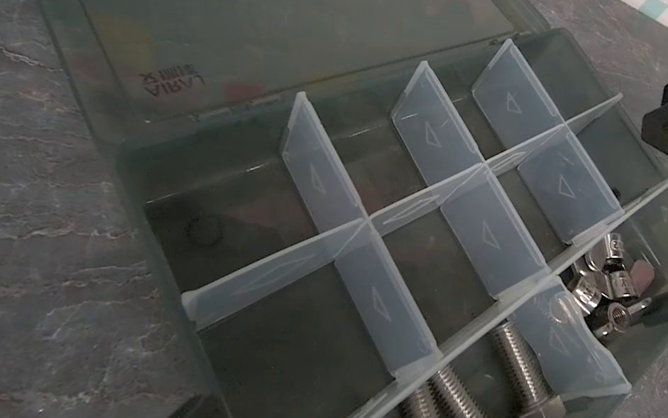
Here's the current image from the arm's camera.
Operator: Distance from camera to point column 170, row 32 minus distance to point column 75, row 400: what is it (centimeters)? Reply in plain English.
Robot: Subtracting the depth of point column 75, row 400 from that of point column 170, row 32 gives 7.1 centimetres.
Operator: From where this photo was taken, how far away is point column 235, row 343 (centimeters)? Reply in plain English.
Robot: The distance between the camera and point column 235, row 343 comes out to 23.4 centimetres.
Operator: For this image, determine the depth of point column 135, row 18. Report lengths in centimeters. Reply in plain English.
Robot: The image puts point column 135, row 18 at a depth of 28.7 centimetres.
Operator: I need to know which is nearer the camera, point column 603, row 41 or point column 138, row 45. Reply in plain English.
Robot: Of point column 603, row 41 and point column 138, row 45, the one in front from the camera's view is point column 138, row 45.
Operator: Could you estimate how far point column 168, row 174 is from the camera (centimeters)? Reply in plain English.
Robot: From the viewpoint of this photo, point column 168, row 174 is 24.0 centimetres away.
